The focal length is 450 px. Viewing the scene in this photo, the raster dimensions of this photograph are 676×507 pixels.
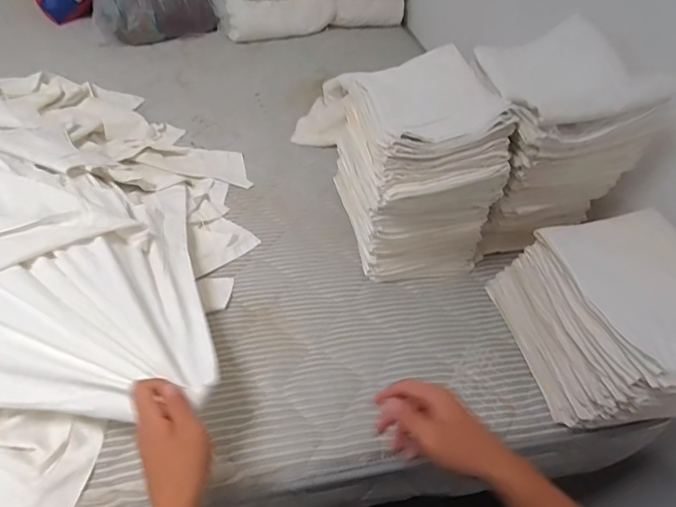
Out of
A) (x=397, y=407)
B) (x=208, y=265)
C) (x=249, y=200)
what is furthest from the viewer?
(x=249, y=200)

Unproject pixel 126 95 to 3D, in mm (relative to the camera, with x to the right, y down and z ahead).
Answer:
(-574, -429, 1219)

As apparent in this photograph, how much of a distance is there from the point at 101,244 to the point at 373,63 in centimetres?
103.8

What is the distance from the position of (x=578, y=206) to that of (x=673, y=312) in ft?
0.986

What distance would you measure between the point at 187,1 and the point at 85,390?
50.58 inches

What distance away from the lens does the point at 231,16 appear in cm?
141.4

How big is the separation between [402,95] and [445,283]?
1.136 ft

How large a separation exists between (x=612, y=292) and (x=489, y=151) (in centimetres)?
27.1

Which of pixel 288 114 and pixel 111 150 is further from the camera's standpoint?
pixel 288 114

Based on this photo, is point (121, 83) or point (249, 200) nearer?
point (249, 200)

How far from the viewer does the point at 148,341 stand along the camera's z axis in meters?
0.557

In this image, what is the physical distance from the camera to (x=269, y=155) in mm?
1087

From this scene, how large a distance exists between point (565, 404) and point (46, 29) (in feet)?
5.646

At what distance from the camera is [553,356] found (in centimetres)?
69.1

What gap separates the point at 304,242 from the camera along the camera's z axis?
2.973 ft

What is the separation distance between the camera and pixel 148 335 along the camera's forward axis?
0.562 meters

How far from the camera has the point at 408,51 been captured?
147.1 centimetres

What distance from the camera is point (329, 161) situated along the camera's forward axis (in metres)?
1.037

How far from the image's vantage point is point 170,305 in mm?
647

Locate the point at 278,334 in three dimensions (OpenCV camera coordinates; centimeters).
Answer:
(-9.7, 13.1, 73.8)

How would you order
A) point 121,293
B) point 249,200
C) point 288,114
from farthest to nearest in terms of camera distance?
point 288,114, point 249,200, point 121,293

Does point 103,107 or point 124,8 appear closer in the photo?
point 103,107

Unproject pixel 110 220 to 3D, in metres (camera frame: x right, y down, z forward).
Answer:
(-0.357, -0.051, 0.706)
